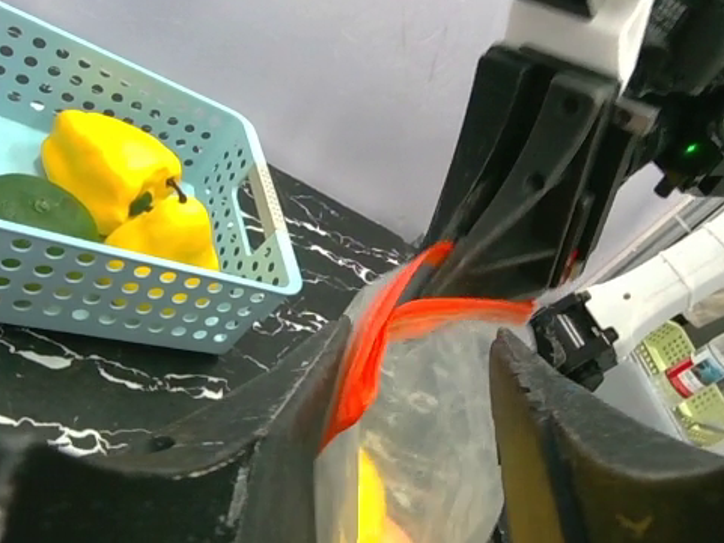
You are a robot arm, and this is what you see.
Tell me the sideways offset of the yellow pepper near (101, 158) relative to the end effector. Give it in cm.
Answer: Left by 21.3 centimeters.
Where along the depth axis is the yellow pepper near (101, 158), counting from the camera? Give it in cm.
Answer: 38.6 centimeters.
